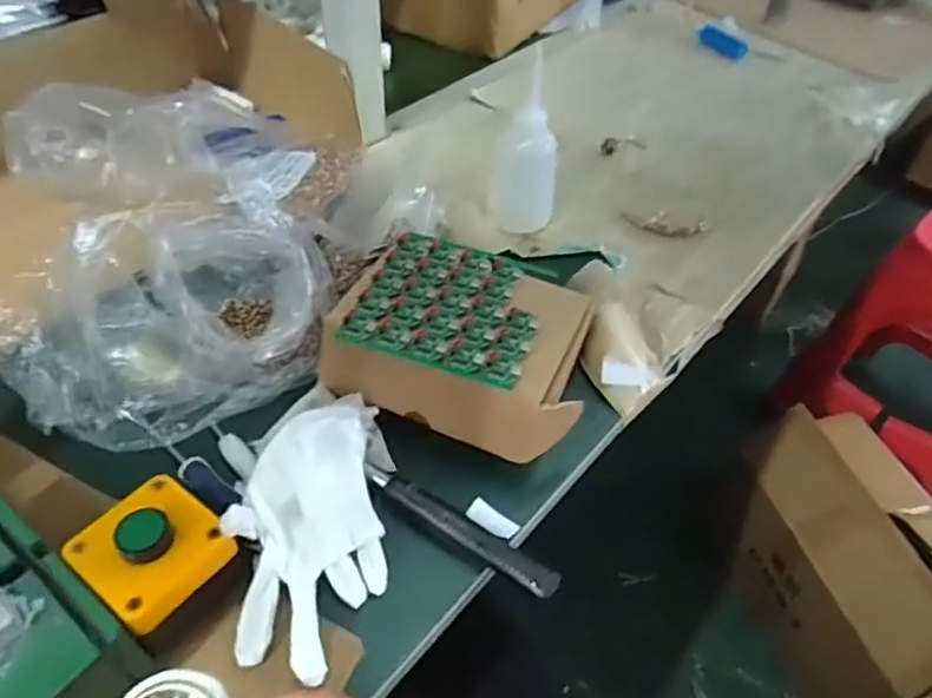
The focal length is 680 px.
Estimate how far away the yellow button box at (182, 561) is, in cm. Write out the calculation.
Opposite edges: (113, 505), (209, 611)
Real span ≈ 8.2 cm
Span in pixels = √((209 − 113)² + (611 − 505)²) = 143 px
Depth = focal length × real span ÷ span in pixels = 680 × 8.2 ÷ 143 = 39.0 cm
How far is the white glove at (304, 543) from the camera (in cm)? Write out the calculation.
Opposite edges: (295, 415), (316, 687)
Real span ≈ 17.0 cm
Span in pixels = √((316 − 295)² + (687 − 415)²) = 273 px
Depth = focal length × real span ÷ span in pixels = 680 × 17.0 ÷ 273 = 42.3 cm
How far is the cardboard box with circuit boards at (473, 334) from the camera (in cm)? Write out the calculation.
Opposite edges: (327, 314), (581, 415)
Real span ≈ 20.3 cm
Span in pixels = √((581 − 327)² + (415 − 314)²) = 273 px
Depth = focal length × real span ÷ span in pixels = 680 × 20.3 ÷ 273 = 50.6 cm
